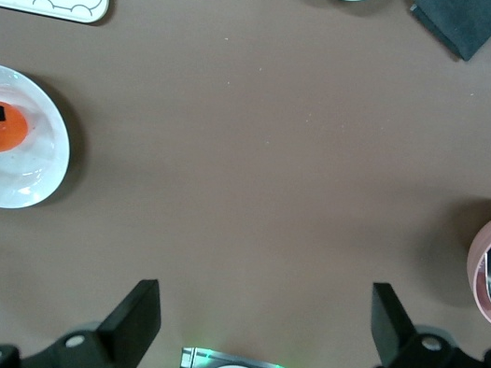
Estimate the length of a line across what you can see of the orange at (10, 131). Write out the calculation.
True span ≈ 6.6 cm
Edge pixels: (10, 105), (10, 148)
Apparent span = 148 - 105 = 43 px
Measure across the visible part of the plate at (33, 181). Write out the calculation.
True span ≈ 19.8 cm
Edge pixels: (30, 80), (30, 205)
Apparent span = 205 - 80 = 125 px
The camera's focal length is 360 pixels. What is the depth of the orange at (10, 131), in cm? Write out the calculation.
Depth = focal length * true span / apparent span = 360 * 6.6 / 43 = 55.3 cm
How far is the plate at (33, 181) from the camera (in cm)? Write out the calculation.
Depth = focal length * true span / apparent span = 360 * 19.8 / 125 = 57.0 cm
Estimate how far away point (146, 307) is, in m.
0.136
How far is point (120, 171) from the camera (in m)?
0.587
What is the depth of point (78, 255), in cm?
63.0
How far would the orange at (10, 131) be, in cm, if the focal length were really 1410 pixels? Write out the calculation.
Depth = focal length * true span / apparent span = 1410 * 6.6 / 43 = 216.4 cm
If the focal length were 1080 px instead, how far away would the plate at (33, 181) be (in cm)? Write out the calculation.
Depth = focal length * true span / apparent span = 1080 * 19.8 / 125 = 171.1 cm
